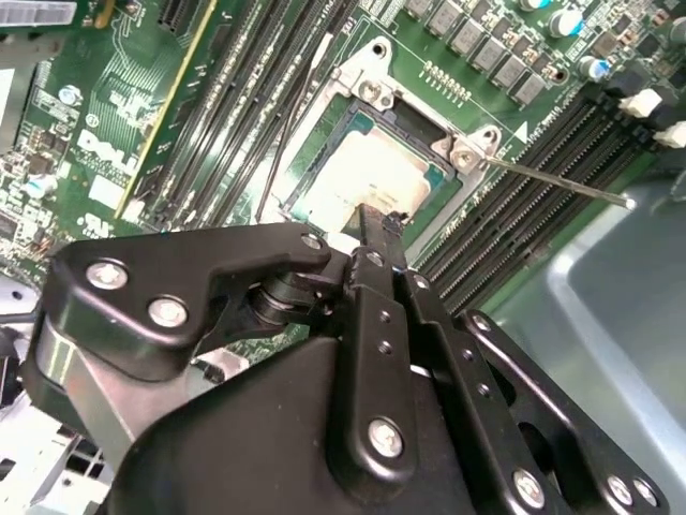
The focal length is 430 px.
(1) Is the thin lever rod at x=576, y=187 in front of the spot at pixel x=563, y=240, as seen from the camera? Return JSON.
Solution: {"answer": true}
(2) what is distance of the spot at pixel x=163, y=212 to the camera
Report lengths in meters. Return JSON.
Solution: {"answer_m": 0.180}
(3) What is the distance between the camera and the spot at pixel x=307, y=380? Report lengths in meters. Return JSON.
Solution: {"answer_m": 0.075}
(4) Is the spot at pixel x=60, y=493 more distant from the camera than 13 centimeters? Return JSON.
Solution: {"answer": true}
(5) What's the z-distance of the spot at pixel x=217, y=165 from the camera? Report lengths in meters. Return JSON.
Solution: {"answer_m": 0.179}
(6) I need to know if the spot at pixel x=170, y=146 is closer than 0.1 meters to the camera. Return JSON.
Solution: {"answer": false}
